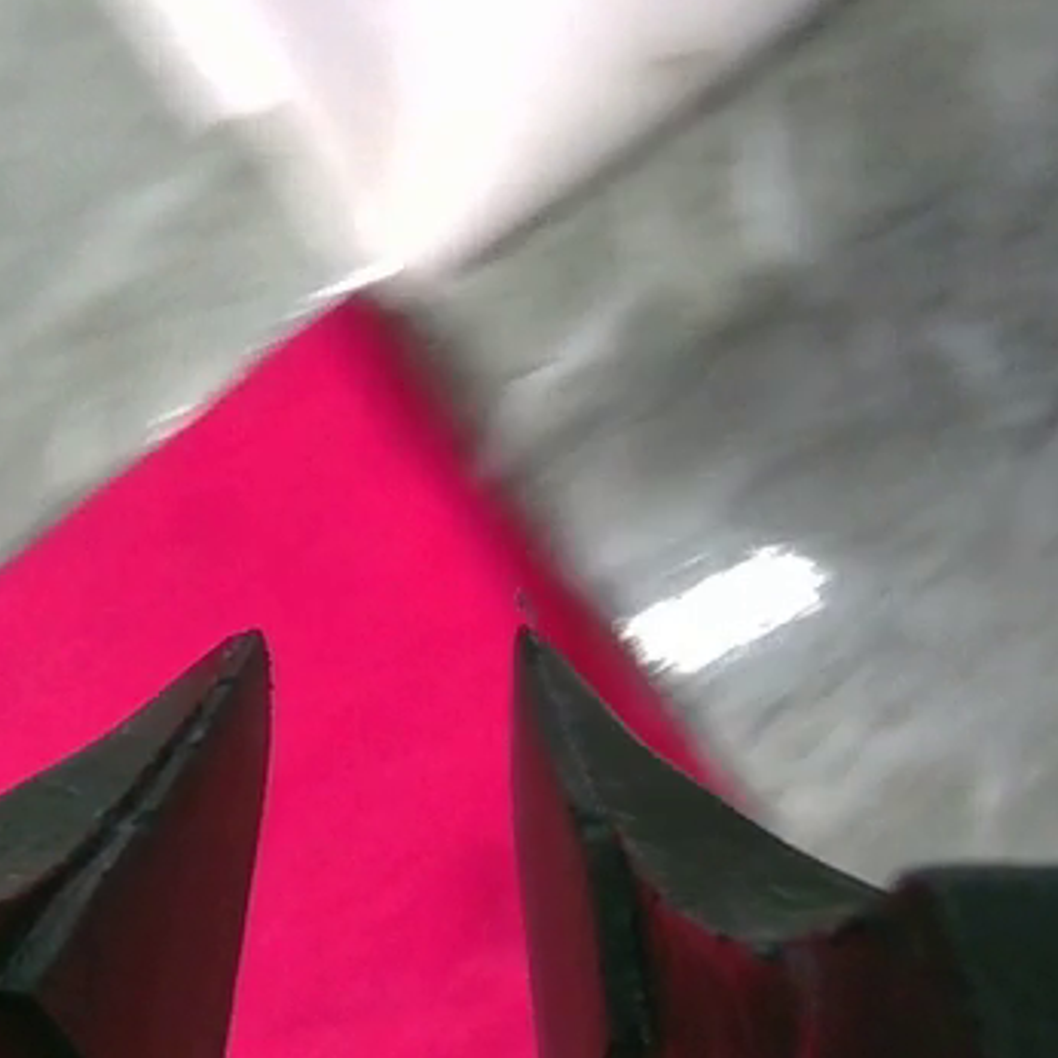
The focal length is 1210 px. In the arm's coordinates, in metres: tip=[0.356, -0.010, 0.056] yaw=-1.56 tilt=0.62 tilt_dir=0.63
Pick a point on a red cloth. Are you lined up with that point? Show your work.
Red cloth: at (319, 512)
Spot straight below the gripper: (500, 546)
Offset right in the image ≈ -0.031 m
Offset up in the image ≈ 0.001 m
Image right, in the arm's axes = (cos(yaw), sin(yaw)) = (cos(-1.56), sin(-1.56)) = (0.011, -1.000)
Image up, in the arm's axes = (-sin(yaw), cos(yaw)) = (1.000, 0.011)
Move = offset right × image right + offset up × image up = -0.031 × (0.011, -1.000) + 0.001 × (1.000, 0.011) = (0.001, 0.031) m
Target = tip + move = (0.356, -0.010) + (0.001, 0.031) = (0.357, 0.021) m
Length of the move = √(0.001² + 0.031²) = 0.031 m
Lined up (within 0.02 m)? 0.031 ≥ 0.02, so no
